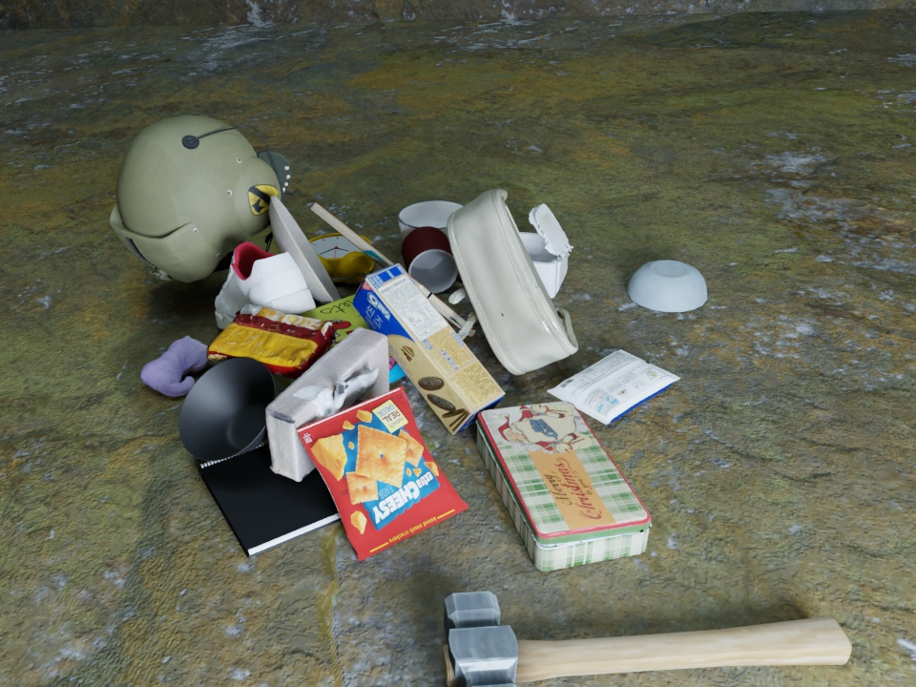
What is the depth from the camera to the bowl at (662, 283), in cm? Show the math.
Opposite edges: (627, 288), (706, 288)
True size across the line of sight ≈ 11.1 cm
Apparent size = 706 - 627 = 79 px
Focal length ≈ 880 px
Depth = focal length * true size / apparent size = 880 * 11.1 / 79 = 123.6 cm
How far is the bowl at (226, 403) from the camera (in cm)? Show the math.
Opposite edges: (226, 359), (226, 458)
True size across the line of sight ≈ 11.0 cm
Apparent size = 458 - 359 = 99 px
Depth = focal length * true size / apparent size = 880 * 11.0 / 99 = 97.8 cm
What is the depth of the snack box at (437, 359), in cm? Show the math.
Opposite edges: (369, 273), (477, 413)
True size across the line of sight ≈ 20.6 cm
Apparent size = sqrt((477 - 369)^2 + (413 - 273)^2) = 177 px
Depth = focal length * true size / apparent size = 880 * 20.6 / 177 = 102.4 cm
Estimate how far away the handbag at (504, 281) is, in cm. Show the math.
Opposite edges: (466, 204), (547, 365)
True size across the line of sight ≈ 22.8 cm
Apparent size = sqrt((547 - 466)^2 + (365 - 204)^2) = 180 px
Depth = focal length * true size / apparent size = 880 * 22.8 / 180 = 111.5 cm
